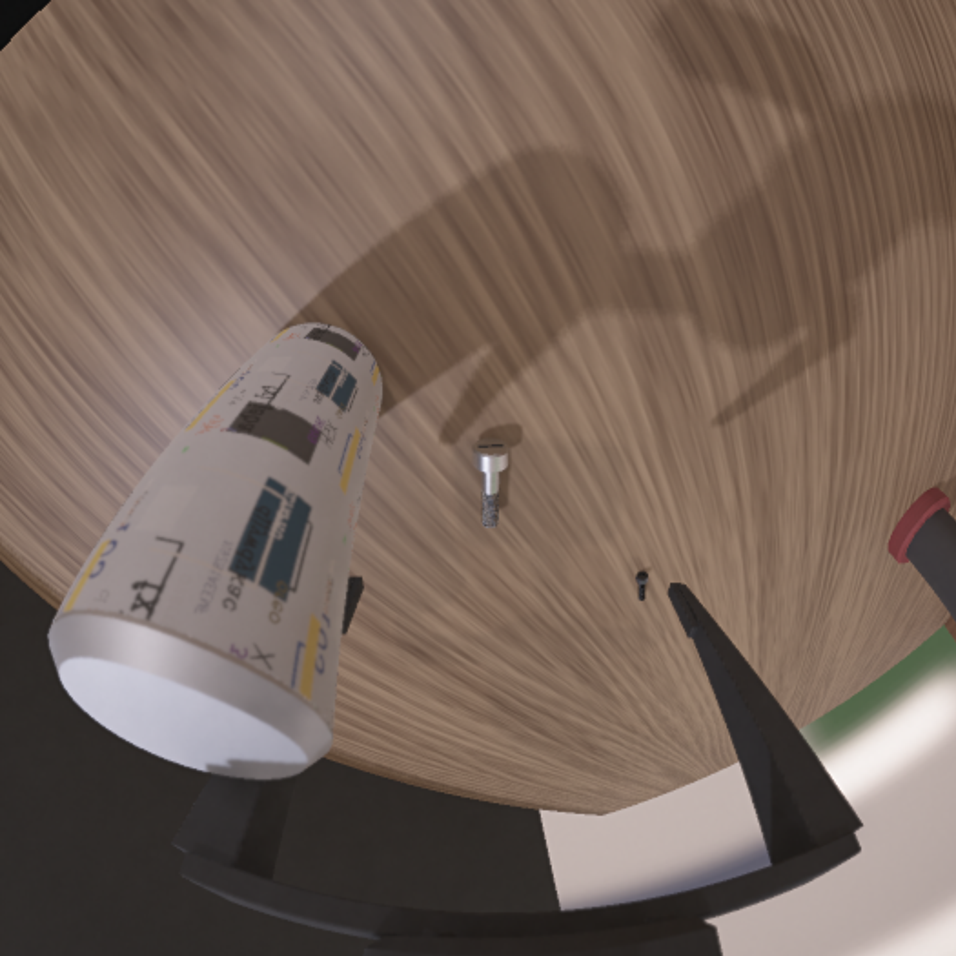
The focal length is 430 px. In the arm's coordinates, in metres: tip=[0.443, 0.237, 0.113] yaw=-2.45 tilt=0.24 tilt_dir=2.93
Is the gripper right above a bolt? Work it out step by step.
Bolt: at (490, 461)
Going straight down, the gripper lands at: (494, 481)
Error right in the picture: about -0.004 m
Error up in the picture: about 0.020 m
Picture right, in the arm's axes = (cos(yaw), sin(yaw)) = (cos(-2.45), sin(-2.45)) = (-0.770, -0.638)
Picture up, in the arm's axes = (-sin(yaw), cos(yaw)) = (0.638, -0.770)
Move = error right * picture right + error up * picture up = -0.004 * (-0.770, -0.638) + 0.020 * (0.638, -0.770) = (0.016, -0.013) m
Target = tip + move = (0.443, 0.237) + (0.016, -0.013) = (0.459, 0.224) m
Length of the move = sqrt(0.016^2 + (-0.013)^2) = 0.021 m
Lined up (within 0.02 m)? 0.021 >= 0.02, so no
